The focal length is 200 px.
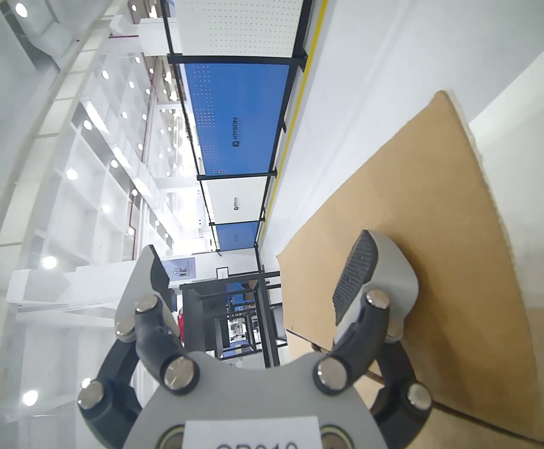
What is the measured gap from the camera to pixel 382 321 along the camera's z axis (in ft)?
0.218

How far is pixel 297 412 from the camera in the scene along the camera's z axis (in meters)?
0.052

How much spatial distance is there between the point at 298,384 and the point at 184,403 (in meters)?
0.031

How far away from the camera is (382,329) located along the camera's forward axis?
0.066 m

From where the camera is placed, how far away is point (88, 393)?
2.41 inches

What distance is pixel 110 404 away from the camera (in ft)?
0.197

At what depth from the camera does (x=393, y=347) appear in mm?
77

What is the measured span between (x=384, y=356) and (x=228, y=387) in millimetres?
59

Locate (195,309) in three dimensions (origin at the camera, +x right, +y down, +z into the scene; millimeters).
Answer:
(-318, 375, 935)

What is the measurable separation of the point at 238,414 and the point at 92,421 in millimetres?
45

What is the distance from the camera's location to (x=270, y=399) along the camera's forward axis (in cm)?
5.4

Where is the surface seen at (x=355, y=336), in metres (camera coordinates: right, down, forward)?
(0.028, 0.034, 0.064)

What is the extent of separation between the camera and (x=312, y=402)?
2.08 inches

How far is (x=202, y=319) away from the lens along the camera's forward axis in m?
1.008

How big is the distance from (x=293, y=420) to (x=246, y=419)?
1.2cm

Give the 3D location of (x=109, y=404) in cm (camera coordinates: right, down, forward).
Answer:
(-4.8, 5.4, 6.0)
